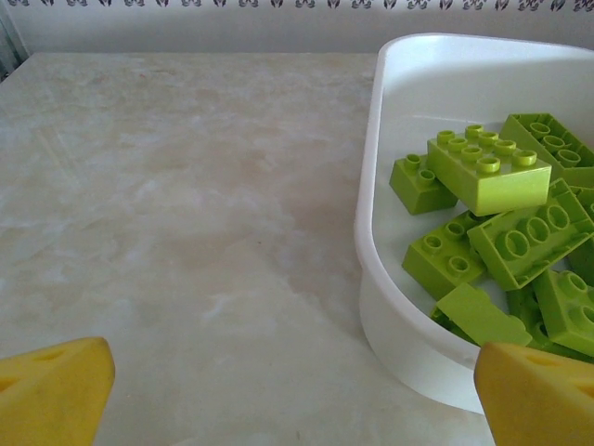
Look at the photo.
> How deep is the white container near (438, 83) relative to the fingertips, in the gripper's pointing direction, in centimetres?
Something like 21.9 centimetres.
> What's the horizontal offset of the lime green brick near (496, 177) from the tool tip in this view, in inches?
3.5 inches right or so.
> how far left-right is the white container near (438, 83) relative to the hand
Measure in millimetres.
Looks like 107 millimetres right.
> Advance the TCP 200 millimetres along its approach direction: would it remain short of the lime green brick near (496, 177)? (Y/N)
N
